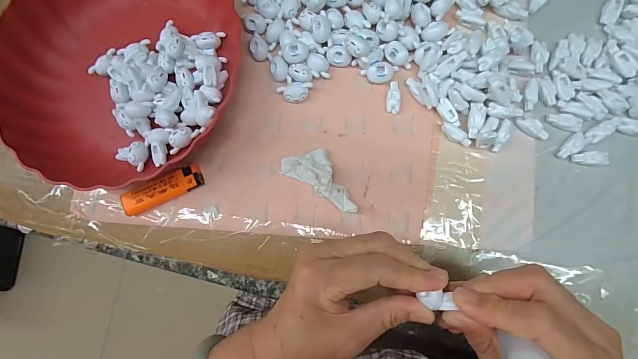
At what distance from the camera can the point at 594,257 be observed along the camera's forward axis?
10.62 inches

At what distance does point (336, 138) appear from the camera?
0.31 metres

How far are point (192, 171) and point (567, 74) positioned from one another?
0.35 metres

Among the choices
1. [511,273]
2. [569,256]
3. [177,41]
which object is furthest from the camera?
[177,41]

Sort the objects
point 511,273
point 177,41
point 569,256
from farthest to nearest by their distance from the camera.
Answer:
1. point 177,41
2. point 569,256
3. point 511,273

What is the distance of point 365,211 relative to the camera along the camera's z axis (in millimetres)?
298

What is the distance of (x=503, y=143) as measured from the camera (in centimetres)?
28.4

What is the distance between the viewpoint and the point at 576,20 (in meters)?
0.31

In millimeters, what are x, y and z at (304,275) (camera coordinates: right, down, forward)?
(-9, 58, 196)

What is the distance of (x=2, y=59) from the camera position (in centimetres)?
32.2

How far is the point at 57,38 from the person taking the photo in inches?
13.68

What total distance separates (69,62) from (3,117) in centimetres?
8.7

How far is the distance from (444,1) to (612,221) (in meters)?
0.24

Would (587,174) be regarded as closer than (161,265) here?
Yes

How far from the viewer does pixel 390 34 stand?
298mm

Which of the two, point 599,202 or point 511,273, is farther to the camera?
point 599,202

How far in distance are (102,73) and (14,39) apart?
8.8 cm

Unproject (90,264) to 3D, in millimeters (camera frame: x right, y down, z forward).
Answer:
(-1084, 402, 1539)

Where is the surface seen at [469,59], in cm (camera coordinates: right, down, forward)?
(13.0, -10.3, 28.0)

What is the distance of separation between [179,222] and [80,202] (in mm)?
109

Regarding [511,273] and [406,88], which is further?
[406,88]

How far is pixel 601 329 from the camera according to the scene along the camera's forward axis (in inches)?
6.91

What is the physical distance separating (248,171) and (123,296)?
41.82 inches
